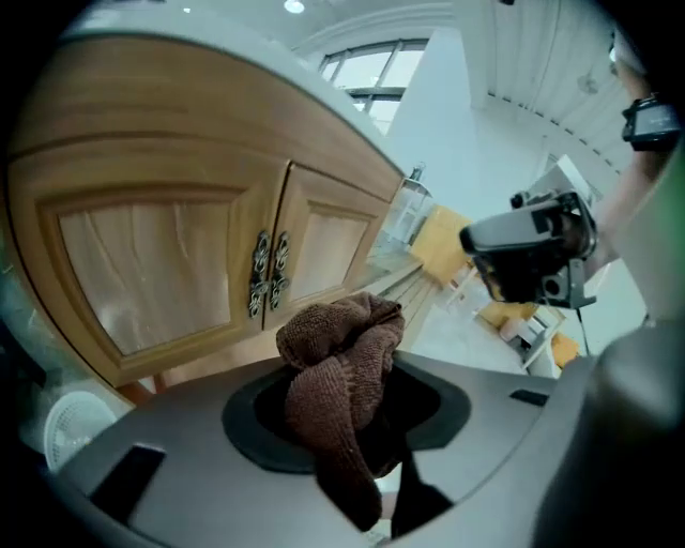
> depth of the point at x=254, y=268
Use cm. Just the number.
18.9
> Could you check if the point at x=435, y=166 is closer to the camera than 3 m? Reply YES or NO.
YES
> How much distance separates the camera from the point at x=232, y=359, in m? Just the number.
0.233
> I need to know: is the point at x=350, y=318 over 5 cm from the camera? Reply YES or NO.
YES
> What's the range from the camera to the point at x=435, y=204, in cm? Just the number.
197.7
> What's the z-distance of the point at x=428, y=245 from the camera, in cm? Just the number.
208.5
